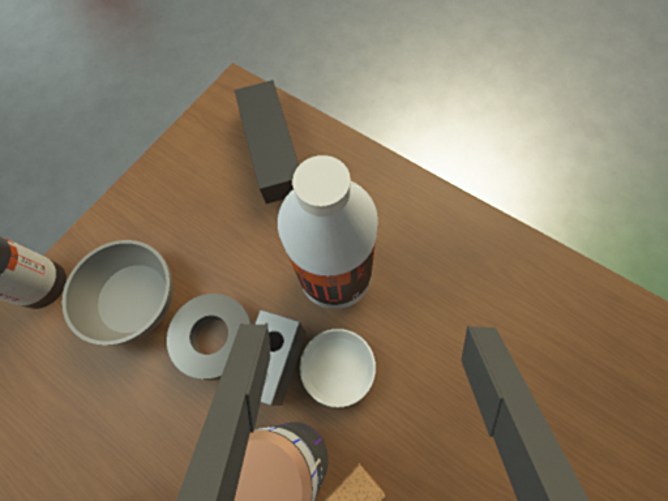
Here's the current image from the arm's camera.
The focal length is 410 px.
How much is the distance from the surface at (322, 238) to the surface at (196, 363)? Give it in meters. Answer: 0.17
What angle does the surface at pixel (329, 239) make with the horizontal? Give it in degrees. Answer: 60
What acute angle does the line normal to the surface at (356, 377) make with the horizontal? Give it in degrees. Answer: 90
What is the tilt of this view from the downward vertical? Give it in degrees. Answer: 21
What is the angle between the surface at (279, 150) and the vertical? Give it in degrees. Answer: 90
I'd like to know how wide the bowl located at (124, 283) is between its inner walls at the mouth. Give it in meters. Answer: 0.08
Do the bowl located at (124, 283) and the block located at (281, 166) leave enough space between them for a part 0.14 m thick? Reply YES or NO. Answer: NO
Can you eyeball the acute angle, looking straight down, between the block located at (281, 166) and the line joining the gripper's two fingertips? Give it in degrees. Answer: 73
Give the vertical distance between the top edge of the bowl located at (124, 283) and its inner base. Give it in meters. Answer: 0.03
